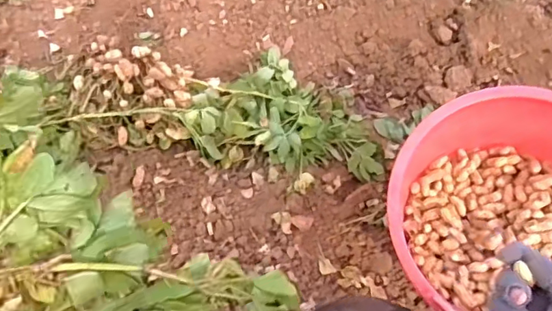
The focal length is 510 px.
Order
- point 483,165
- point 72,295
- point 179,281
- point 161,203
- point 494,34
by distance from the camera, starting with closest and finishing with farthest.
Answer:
point 72,295 → point 179,281 → point 483,165 → point 161,203 → point 494,34

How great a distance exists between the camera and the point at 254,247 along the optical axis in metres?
0.836

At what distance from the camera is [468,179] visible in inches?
31.36

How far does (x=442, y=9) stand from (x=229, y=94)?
582 millimetres

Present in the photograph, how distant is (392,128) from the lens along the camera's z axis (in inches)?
39.43

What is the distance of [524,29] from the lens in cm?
119.1

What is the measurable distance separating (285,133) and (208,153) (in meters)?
0.143

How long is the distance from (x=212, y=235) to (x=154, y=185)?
0.141 meters

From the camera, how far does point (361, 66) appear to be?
1067mm

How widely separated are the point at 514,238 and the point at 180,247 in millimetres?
503

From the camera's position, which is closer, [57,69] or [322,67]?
[57,69]

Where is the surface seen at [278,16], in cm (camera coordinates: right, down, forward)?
(0.6, -32.2, 116.9)

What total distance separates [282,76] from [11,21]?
2.064 feet

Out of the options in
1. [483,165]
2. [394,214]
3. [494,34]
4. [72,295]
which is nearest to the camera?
[72,295]

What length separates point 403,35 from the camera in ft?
3.701

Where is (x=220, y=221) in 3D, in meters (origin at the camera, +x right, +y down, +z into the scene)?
(-0.093, 0.111, 0.862)

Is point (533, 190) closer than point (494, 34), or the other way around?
point (533, 190)

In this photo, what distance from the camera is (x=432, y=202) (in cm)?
78.4

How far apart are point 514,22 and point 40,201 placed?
3.889 feet

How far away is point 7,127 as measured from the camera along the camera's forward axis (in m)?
0.783

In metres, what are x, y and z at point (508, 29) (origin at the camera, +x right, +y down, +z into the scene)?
(0.548, -0.298, 1.193)

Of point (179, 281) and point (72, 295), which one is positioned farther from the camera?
point (179, 281)

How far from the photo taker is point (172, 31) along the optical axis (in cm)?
112.7
